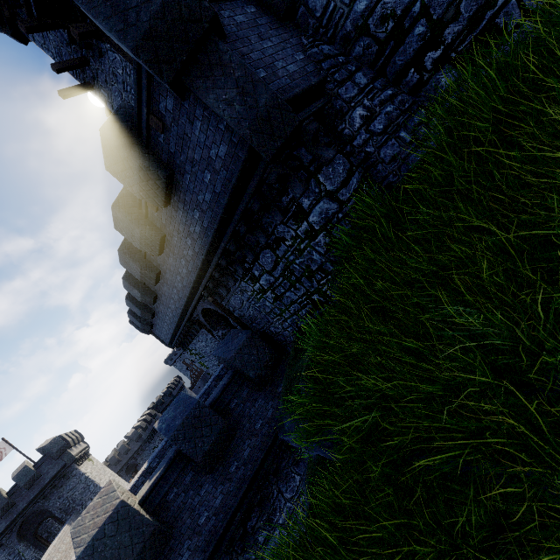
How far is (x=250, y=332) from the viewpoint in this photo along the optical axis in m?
10.8

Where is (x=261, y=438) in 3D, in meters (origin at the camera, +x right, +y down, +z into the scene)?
(-0.67, 5.64, 9.95)

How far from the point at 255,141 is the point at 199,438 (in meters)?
8.57

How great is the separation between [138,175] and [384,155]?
580 cm

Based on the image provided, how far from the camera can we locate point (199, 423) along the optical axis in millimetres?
8883

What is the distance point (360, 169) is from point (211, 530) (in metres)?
10.9

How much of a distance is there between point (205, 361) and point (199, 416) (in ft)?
41.0

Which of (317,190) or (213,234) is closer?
(317,190)

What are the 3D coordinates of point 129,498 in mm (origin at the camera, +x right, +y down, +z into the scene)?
(-4254, 6189, 7938)

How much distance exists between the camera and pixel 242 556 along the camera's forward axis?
887cm

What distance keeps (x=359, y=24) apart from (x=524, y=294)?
21.1 ft

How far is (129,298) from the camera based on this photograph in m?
16.5

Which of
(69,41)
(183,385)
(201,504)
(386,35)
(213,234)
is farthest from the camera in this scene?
(183,385)

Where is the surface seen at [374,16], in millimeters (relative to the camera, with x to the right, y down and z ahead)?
(1891, -5256, 5578)

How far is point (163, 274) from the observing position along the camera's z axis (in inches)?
474

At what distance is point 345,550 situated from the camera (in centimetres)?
311

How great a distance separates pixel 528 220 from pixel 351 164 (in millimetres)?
4206

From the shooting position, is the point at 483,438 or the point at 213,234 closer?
the point at 483,438

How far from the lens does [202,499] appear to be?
8.60 metres

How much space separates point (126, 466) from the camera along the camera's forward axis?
169 feet

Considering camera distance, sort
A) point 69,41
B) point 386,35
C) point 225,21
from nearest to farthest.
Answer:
1. point 225,21
2. point 386,35
3. point 69,41

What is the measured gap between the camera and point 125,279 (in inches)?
551
